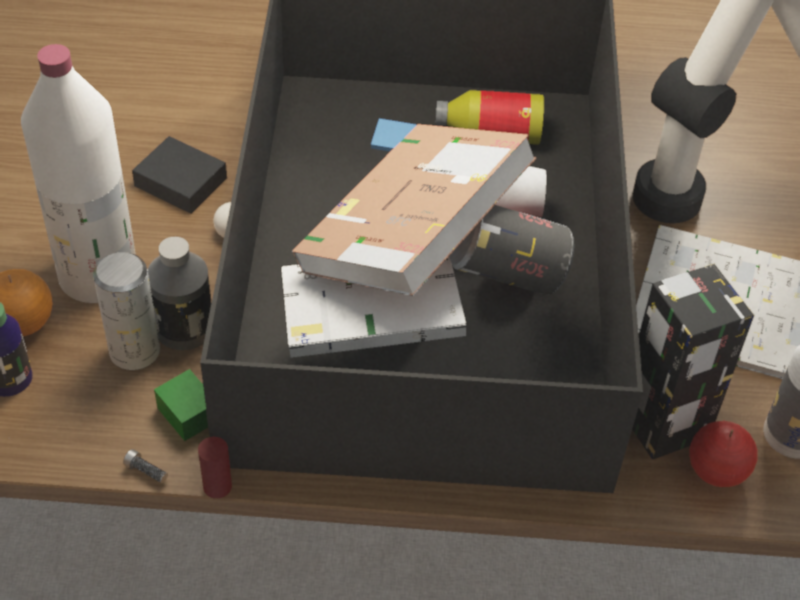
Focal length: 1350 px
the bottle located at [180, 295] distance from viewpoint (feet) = 4.5
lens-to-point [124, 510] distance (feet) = 7.0
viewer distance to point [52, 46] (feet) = 4.2
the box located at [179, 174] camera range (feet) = 5.2
